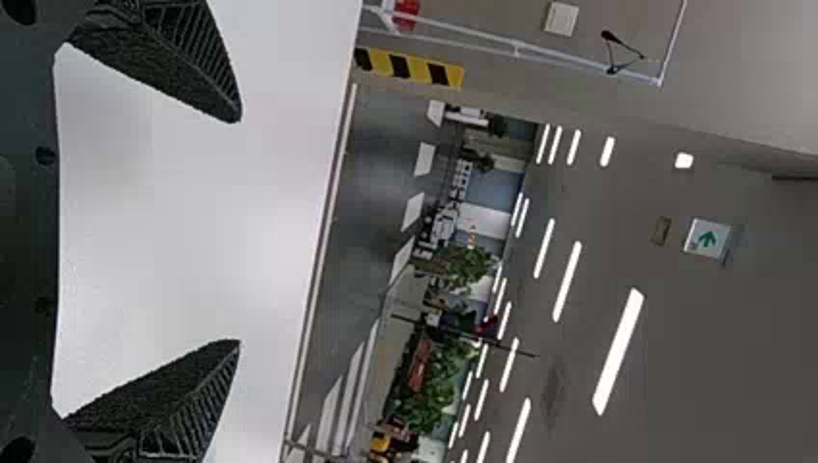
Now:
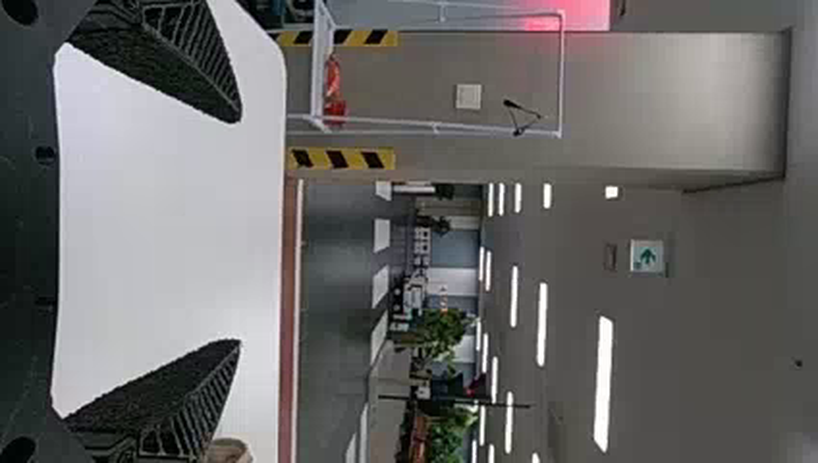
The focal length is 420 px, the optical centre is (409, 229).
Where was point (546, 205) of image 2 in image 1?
[603, 162]
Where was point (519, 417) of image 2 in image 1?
[521, 363]
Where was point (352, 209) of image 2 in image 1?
[400, 127]
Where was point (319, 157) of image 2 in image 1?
[380, 60]
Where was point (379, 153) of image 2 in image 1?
[446, 68]
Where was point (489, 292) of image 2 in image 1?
[518, 239]
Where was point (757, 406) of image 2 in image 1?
[785, 416]
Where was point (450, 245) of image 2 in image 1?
[489, 185]
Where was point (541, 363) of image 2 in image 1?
[555, 319]
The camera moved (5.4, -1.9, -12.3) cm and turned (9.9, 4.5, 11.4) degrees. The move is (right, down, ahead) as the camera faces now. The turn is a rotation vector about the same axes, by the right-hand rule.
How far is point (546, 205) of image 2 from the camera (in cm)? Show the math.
Same point in image 1: (603, 162)
Lens distortion: small
Without the rotation = (603, 162) rotated by (-9.9, -4.5, -11.4) degrees = (552, 204)
Shift in x = 552 − 546 = 6 px, too small to triangulate
Depth ≈ 636.5 cm
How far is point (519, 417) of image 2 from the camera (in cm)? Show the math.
Same point in image 1: (521, 363)
Lens distortion: small
Without the rotation = (521, 363) rotated by (-9.9, -4.5, -11.4) degrees = (525, 421)
Shift in x = 525 − 519 = 6 px, too small to triangulate
Depth ≈ 724.9 cm
